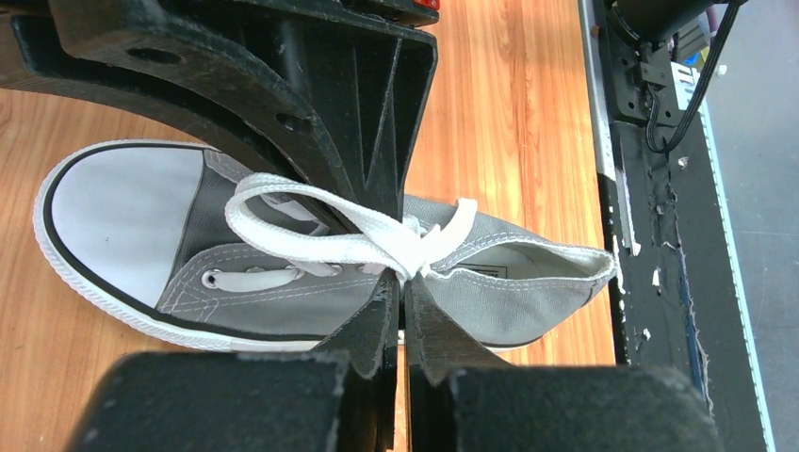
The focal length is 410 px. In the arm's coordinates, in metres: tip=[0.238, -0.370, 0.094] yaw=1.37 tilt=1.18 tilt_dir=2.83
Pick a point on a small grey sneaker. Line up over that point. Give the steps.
Small grey sneaker: at (201, 256)
Spot straight below the gripper: (360, 300)
Offset right in the image ≈ -0.074 m
Offset up in the image ≈ 0.009 m
Image right, in the arm's axes = (cos(yaw), sin(yaw)) = (cos(1.37), sin(1.37)) = (0.199, 0.980)
Image up, in the arm's axes = (-sin(yaw), cos(yaw)) = (-0.980, 0.199)
Move = offset right * image right + offset up * image up = -0.074 * (0.199, 0.980) + 0.009 * (-0.980, 0.199) = (-0.024, -0.071) m
Goal = tip + move = (0.238, -0.370) + (-0.024, -0.071) = (0.214, -0.441) m
Length of the move = sqrt((-0.024)^2 + (-0.071)^2) = 0.075 m
Lined up before the move (within 0.02 m)? 0.075 >= 0.02, so no
